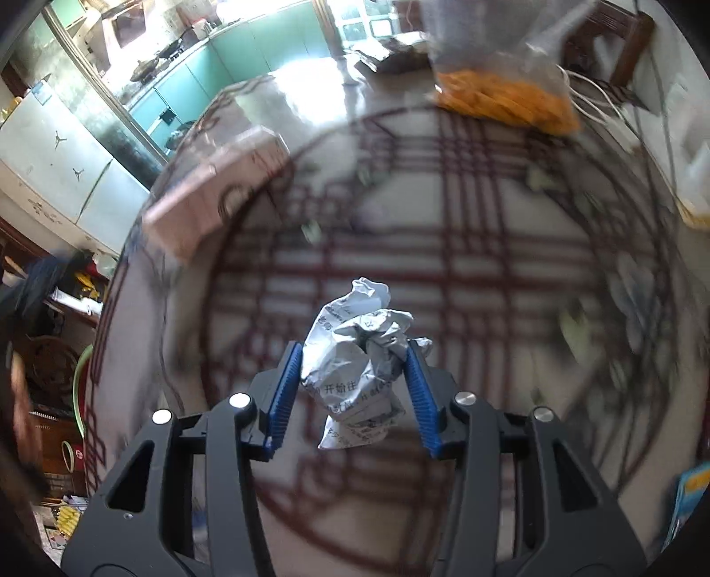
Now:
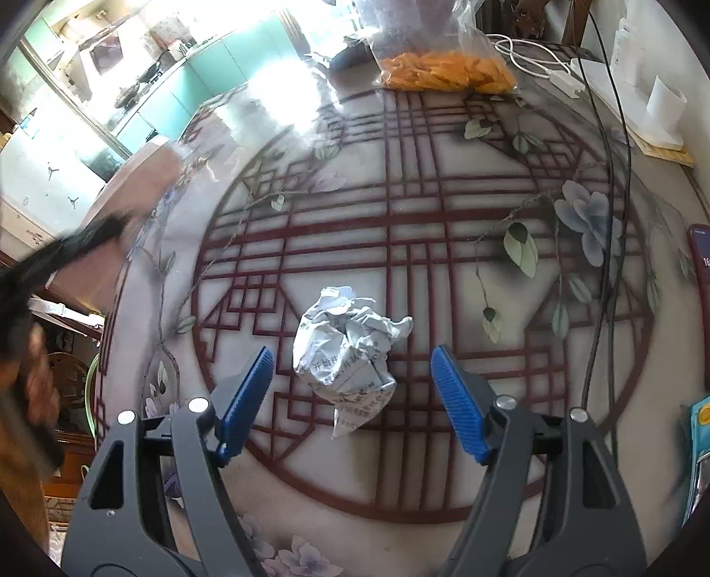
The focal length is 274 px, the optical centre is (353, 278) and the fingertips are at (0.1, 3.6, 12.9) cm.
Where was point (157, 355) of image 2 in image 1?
[158, 384]
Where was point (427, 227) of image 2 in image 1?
[486, 292]
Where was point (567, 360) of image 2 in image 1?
[594, 441]
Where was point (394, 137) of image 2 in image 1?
[452, 172]
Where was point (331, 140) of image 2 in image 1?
[378, 162]
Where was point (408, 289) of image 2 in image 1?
[461, 365]
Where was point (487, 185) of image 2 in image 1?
[550, 249]
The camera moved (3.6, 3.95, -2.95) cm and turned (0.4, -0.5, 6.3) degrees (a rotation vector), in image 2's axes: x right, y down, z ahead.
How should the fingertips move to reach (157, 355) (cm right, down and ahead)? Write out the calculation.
Same point in image 1: (158, 384)
Lens distortion: too large to triangulate
Estimated depth ≈ 22.4 cm
Right of the camera ≈ -20.5 cm
Down from the camera ≈ 8.1 cm
Offset = (right, down, depth) - fingertips = (-20.5, 8.1, 22.4) - (0.1, 3.6, 12.9) = (-20.6, 4.5, 9.5) cm
Would the fingertips close on that exact spot? no
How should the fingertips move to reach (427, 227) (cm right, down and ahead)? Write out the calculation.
Same point in image 1: (486, 292)
Lens distortion: too large to triangulate
Estimated depth ≈ 19.2 cm
Right of the camera ≈ 5.4 cm
Down from the camera ≈ -3.7 cm
Offset = (right, down, depth) - fingertips = (5.4, -3.7, 19.2) - (0.1, 3.6, 12.9) = (5.3, -7.3, 6.3) cm
Would the fingertips close on that exact spot? no
